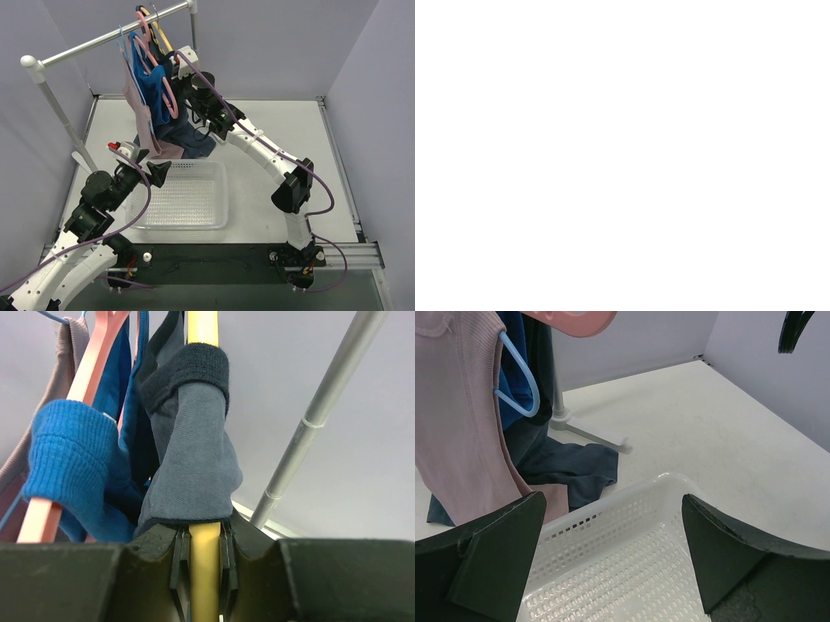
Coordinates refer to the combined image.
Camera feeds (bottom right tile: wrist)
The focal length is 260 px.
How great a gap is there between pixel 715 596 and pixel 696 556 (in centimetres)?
2.6

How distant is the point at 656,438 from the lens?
627mm

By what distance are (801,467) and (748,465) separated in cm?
13.8

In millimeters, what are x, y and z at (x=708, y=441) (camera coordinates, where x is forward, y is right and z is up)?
(644, 222, 71)

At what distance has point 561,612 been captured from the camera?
1.201 feet

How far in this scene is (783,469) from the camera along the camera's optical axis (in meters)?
0.611

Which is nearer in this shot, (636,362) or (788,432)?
(788,432)

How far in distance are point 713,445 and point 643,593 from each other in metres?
0.404

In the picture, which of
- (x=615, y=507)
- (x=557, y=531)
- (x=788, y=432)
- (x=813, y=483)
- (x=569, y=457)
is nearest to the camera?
(x=557, y=531)

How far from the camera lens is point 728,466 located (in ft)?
1.952

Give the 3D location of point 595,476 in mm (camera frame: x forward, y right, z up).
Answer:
(498, -50, -14)

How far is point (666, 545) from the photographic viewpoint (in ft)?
1.478

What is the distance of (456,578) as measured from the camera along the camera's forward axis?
0.072 metres

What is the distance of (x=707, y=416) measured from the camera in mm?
711

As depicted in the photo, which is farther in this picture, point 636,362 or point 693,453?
point 636,362

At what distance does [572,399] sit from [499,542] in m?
0.637

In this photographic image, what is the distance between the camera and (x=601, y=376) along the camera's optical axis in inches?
31.00
